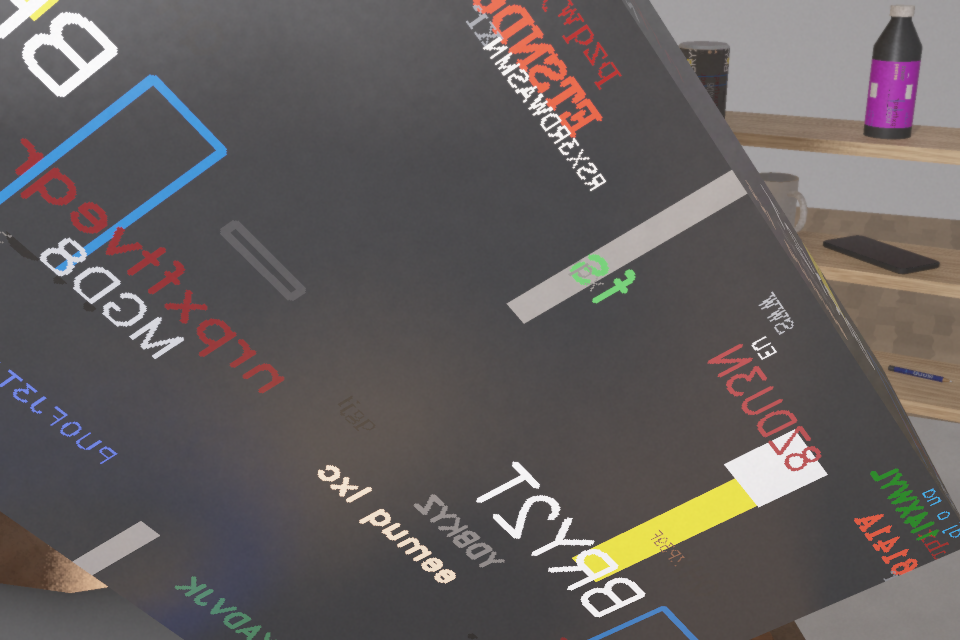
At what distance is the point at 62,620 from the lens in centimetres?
28.7

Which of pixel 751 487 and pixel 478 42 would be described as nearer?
pixel 478 42

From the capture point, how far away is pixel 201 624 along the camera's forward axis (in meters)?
0.227

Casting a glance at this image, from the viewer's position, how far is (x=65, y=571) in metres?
0.408

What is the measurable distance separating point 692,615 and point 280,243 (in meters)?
0.123

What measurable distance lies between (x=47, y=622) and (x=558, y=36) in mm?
222

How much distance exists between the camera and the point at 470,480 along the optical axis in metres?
0.204

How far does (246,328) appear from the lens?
0.181m

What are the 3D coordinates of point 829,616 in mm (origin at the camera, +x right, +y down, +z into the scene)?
(150, 127, 458)

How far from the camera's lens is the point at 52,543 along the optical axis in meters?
0.211

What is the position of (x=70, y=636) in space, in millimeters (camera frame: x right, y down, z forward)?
(-109, 84, 283)

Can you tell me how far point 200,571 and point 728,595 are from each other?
4.34 inches

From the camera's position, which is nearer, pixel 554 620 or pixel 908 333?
pixel 554 620

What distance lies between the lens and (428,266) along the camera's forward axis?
17.5 centimetres

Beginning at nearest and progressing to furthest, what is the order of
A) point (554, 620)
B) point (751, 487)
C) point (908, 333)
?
point (751, 487), point (554, 620), point (908, 333)

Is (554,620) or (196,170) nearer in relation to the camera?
(196,170)

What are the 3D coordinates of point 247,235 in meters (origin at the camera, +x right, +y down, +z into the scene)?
(-0.037, -0.014, 0.171)

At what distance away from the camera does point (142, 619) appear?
285 mm

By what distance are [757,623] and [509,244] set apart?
0.368ft

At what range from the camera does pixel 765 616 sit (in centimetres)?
23.0

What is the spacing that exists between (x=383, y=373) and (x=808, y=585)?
0.343 feet

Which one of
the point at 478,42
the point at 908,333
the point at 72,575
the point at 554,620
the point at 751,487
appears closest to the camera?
the point at 478,42

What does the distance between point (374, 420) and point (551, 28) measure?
7.9 centimetres
